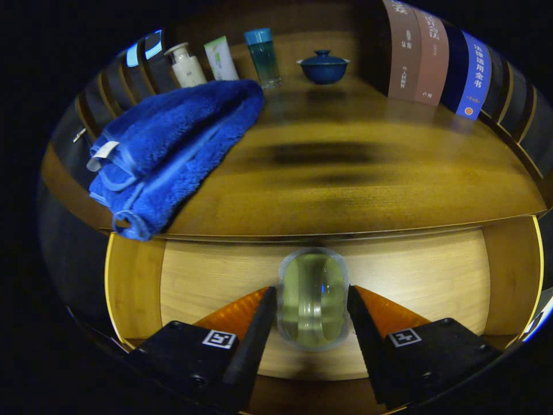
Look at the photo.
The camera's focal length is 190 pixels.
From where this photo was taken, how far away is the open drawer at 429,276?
about 14.4 centimetres
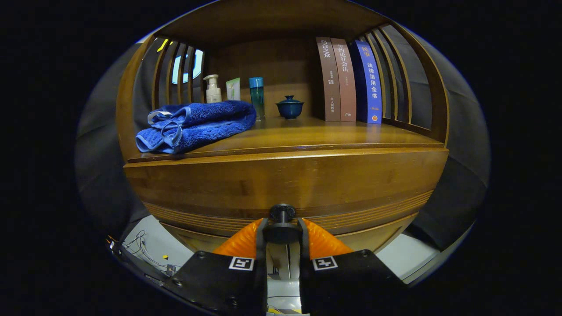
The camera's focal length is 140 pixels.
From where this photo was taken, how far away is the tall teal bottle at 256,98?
about 32.8 centimetres
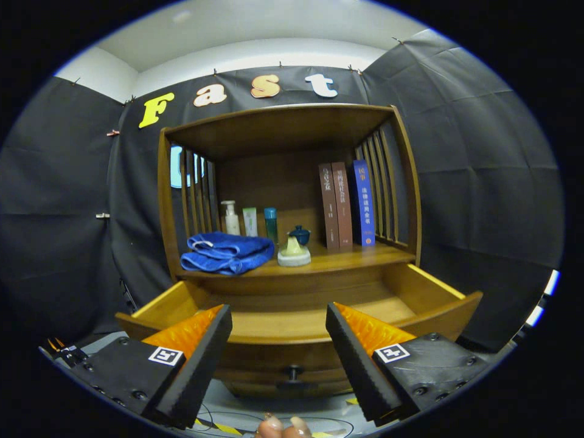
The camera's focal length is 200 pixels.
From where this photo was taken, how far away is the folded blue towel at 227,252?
about 40.1 centimetres
